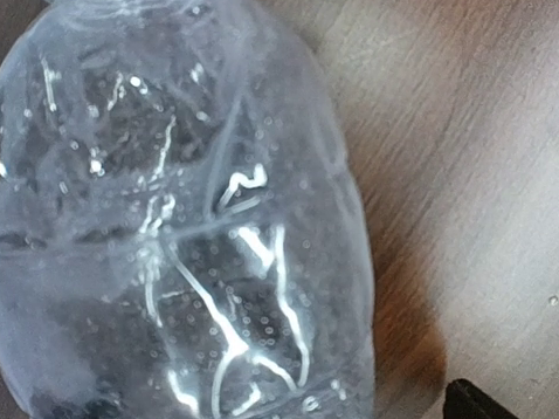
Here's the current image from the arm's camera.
> Along the viewing direction, how far away is the spot at (x=446, y=90)? Report lengths in centimeters. Reply in plain English.
In this image, the depth of the spot at (x=446, y=90) is roughly 8.5 cm.
> what is distance of the spot at (x=435, y=362) to the camera
Report lengths in centimeters. Reply in plain English.
From where the picture was taken, the spot at (x=435, y=362) is about 9.8 cm away.
> Which is further into the scene, the spot at (x=523, y=245) or the spot at (x=4, y=332)? Reply in plain English.
Of the spot at (x=523, y=245) and the spot at (x=4, y=332), the more remote from the camera is the spot at (x=523, y=245).
